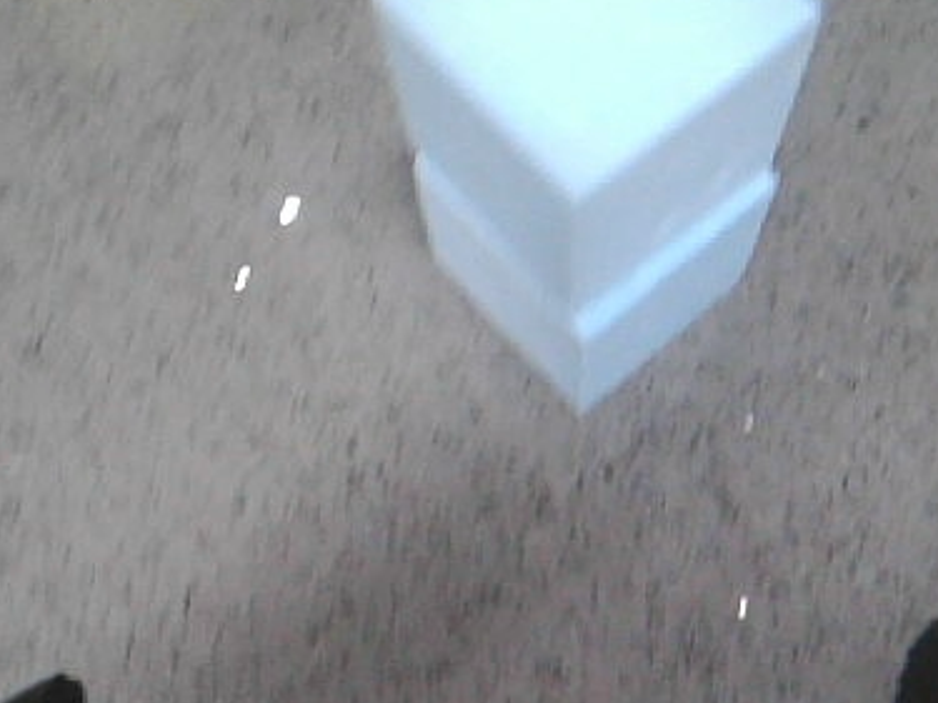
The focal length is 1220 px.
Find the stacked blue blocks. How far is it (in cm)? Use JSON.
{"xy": [594, 166], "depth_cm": 21.6}
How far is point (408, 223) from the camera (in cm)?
34.2
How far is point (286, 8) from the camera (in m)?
0.359
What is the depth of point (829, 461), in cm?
32.5
